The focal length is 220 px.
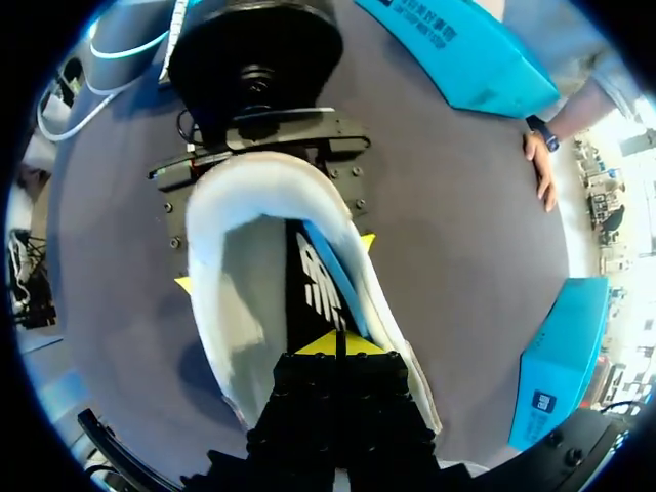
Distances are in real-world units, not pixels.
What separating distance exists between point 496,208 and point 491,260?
2.85 inches

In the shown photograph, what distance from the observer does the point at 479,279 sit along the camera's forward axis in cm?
21.1

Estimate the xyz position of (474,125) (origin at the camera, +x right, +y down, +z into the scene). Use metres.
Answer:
(0.193, -0.186, 0.233)

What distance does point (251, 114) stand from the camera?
0.287ft

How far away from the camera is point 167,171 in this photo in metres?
0.082

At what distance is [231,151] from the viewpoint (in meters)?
0.092

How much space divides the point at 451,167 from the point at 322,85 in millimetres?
187

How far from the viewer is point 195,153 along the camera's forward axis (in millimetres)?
90

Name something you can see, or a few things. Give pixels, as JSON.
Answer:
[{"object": "insole", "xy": [304, 260]}]

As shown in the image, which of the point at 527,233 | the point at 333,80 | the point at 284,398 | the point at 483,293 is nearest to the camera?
the point at 284,398

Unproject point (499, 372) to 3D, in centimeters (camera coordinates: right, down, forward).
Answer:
(23.8, 18.2, 22.3)

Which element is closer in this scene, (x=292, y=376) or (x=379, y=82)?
(x=292, y=376)

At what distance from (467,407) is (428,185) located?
0.300m

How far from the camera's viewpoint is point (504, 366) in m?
0.226

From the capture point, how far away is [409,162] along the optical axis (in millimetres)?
195

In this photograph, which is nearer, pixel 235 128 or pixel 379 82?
pixel 235 128

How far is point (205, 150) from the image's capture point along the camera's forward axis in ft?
0.303

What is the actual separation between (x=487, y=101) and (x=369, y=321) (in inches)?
13.55
